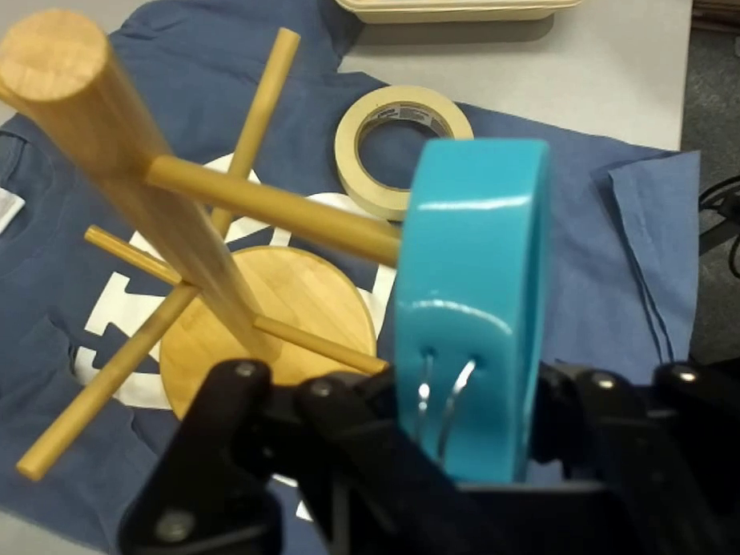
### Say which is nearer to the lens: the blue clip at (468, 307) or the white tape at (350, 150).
The blue clip.

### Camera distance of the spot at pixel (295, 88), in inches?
Around 19.9 in.

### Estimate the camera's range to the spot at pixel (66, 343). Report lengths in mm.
Around 428 mm.

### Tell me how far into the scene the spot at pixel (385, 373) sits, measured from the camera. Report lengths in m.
Around 0.127 m.

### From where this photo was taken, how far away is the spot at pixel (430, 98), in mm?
Around 481 mm.

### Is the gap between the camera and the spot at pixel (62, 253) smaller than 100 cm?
Yes.

